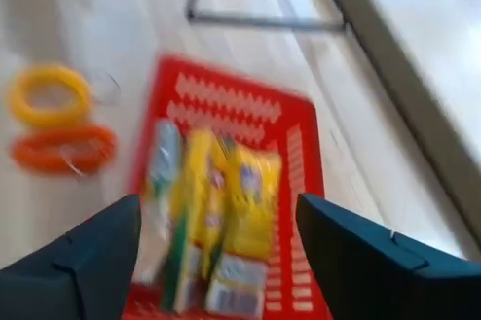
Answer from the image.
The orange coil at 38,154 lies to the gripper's left.
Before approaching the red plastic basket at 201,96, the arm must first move 0.3 inches left and 0.5 inches up.
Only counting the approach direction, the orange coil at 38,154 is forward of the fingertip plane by 3.5 inches.
